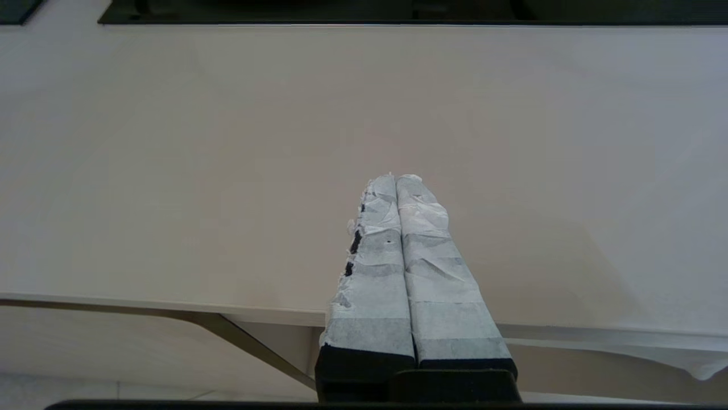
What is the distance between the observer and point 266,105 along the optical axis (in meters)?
0.309

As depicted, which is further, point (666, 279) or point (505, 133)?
point (505, 133)

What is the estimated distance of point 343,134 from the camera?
11.42 inches

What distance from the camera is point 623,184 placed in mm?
255

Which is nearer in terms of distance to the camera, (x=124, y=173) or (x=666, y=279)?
(x=666, y=279)

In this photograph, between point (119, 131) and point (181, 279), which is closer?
point (181, 279)

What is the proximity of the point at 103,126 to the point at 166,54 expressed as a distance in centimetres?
9.5

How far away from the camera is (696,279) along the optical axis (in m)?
0.219

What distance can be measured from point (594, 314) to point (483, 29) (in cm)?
27.0

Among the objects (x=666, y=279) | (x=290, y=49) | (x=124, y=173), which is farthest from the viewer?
(x=290, y=49)

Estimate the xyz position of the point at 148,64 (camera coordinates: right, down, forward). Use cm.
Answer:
(-20.4, -13.7, 34.5)

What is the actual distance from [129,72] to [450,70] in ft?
0.965

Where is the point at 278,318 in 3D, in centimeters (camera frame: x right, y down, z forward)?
(-5.3, 6.5, 22.4)

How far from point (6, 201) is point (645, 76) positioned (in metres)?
0.513

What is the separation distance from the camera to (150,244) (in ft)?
0.810

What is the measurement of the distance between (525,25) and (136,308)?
0.398 metres

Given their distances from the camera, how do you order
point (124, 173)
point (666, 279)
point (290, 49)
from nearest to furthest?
point (666, 279)
point (124, 173)
point (290, 49)

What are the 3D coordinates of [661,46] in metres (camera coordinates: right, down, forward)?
(0.263, -0.145, 0.325)

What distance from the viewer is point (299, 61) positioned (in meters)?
0.337

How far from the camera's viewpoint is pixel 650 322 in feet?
0.682

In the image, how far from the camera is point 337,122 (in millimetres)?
296

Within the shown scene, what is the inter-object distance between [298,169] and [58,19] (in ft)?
1.123

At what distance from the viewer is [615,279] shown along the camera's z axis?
0.724ft
